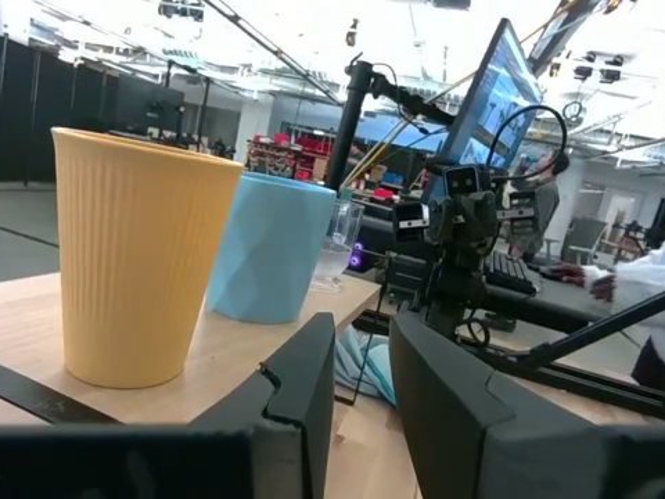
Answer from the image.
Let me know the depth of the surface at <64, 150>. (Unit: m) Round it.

0.16m

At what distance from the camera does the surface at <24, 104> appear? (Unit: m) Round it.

4.78m

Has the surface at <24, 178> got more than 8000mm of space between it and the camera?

no

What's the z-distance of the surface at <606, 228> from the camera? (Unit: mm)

5007mm

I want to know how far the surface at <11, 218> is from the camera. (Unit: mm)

4043mm

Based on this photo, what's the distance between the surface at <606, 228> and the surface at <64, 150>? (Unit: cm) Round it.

577cm

